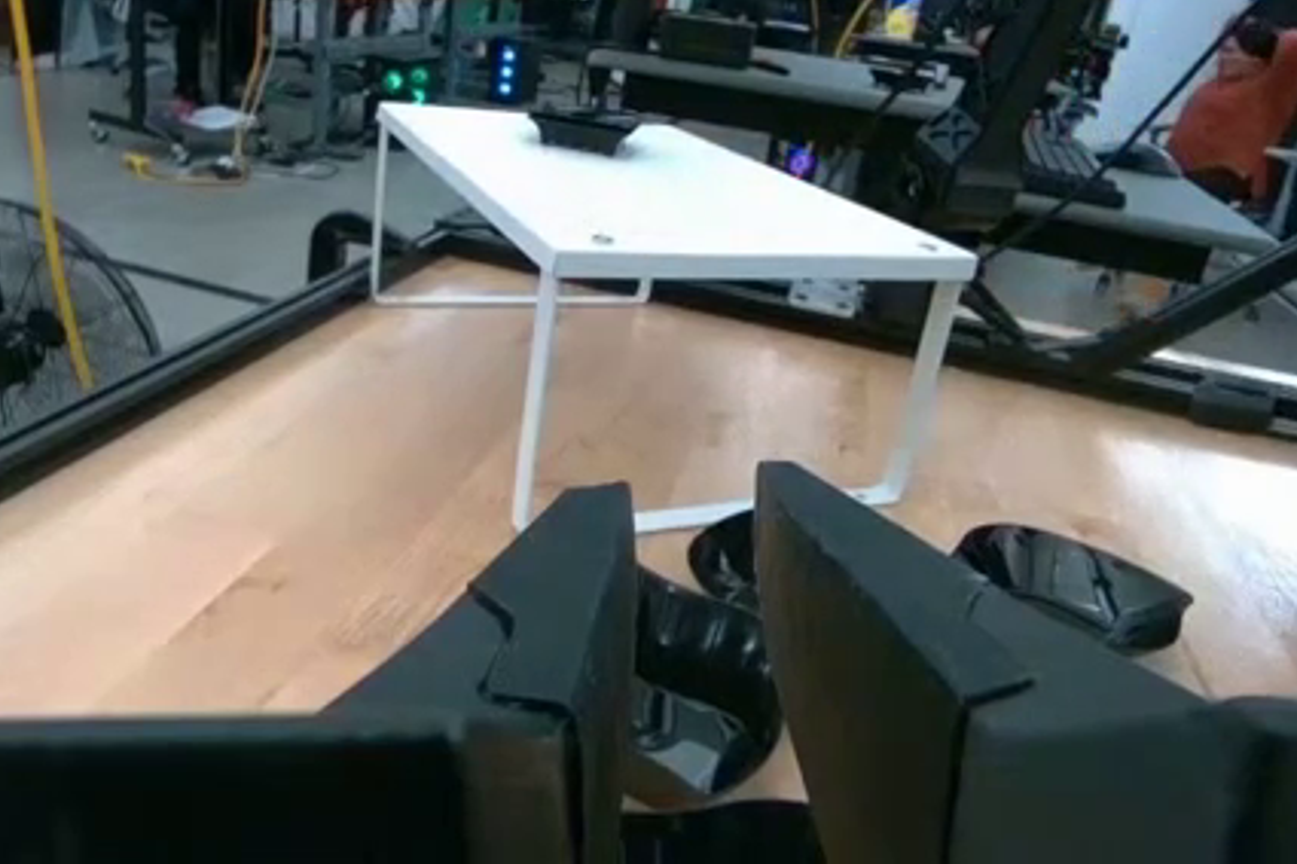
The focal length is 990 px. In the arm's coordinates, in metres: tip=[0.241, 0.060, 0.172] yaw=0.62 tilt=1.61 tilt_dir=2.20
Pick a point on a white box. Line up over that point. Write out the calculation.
White box: at (645, 224)
Where the gripper would land: below the picture
Offset right in the picture ≈ 0.017 m
Offset up in the picture ≈ 0.328 m
Picture right, in the arm's axes = (cos(yaw), sin(yaw)) = (cos(0.62), sin(0.62)) = (0.814, 0.581)
Picture up, in the arm's axes = (-sin(yaw), cos(yaw)) = (-0.581, 0.814)
Move = offset right * picture right + offset up * picture up = 0.017 * (0.814, 0.581) + 0.328 * (-0.581, 0.814) = (-0.177, 0.277) m
Target = tip + move = (0.241, 0.060) + (-0.177, 0.277) = (0.064, 0.337) m
Distance to move = sqrt((-0.177)^2 + 0.277^2) = 0.329 m
Lined up before the move (within 0.02 m)? 0.329 >= 0.02, so no
